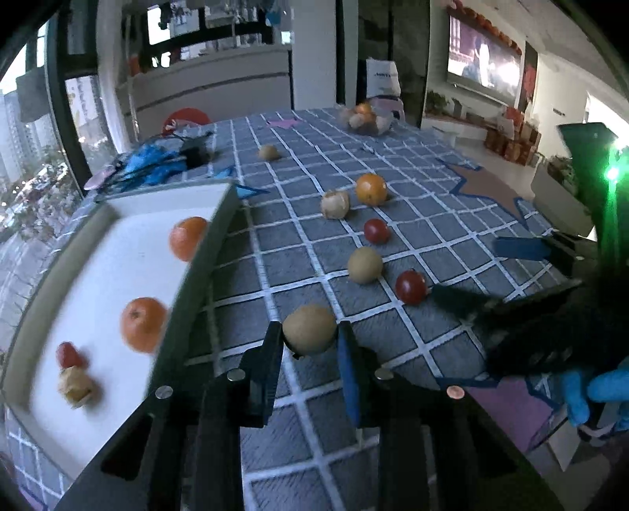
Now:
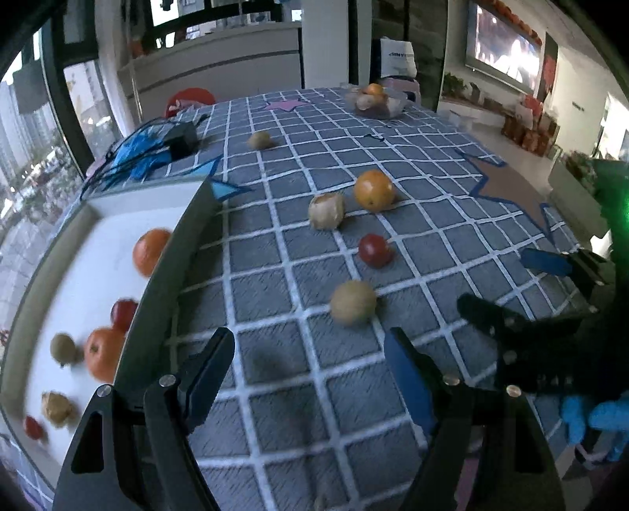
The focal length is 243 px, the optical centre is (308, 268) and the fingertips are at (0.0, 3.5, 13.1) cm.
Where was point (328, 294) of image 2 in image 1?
[343, 264]
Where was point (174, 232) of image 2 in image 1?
[212, 219]
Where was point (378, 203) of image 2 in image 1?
[375, 198]
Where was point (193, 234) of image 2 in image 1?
[224, 222]
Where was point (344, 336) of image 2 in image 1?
[359, 292]
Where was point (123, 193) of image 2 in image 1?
[145, 193]
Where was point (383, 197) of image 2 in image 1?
[379, 194]
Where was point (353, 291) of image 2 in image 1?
[366, 254]
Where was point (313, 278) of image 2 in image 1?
[330, 252]
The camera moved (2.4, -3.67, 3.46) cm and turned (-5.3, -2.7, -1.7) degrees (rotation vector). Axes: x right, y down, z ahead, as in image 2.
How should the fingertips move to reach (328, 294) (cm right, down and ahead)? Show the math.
Match in image 1: (343, 264)
Lens distortion: small
Corrected for the turn = (343, 264) rotated by (5.3, 2.7, 1.7) degrees = (355, 243)
Shift in y = 243 - 294 = -51 px
Pixels from centre = 243 - 268 = -25 px
Depth = (focal length × move down - pixels from centre × move ahead) / shift = (243 × (-3.67) - (-25) × 3.46) / (-51) = (-891.81 - (-86.5)) / (-51) = -805.31 / (-51) = 15.8 cm
Right of the camera = (x - centre x) × depth / focal length = (328 - 308) × 15.8 / 243 = 1.3 cm
Down from the camera = (y - centre y) × depth / focal length = (294 - 268) × 15.8 / 243 = 1.7 cm
Offset = (right, down, depth) - fingertips = (1.3, 1.7, 15.8) - (0.0, 3.5, 13.1) = (1.3, -1.8, 2.7) cm
Would the fingertips close on that exact spot? no
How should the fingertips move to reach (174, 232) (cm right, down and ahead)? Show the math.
Match in image 1: (212, 219)
Lens distortion: too large to triangulate
Depth by eye ≈ 14.4 cm
Right of the camera ≈ -9.0 cm
Down from the camera ≈ -2.4 cm
Offset = (right, down, depth) - fingertips = (-9.0, -2.4, 14.4) - (0.0, 3.5, 13.1) = (-9.0, -5.9, 1.3) cm
Would the fingertips close on that exact spot? no
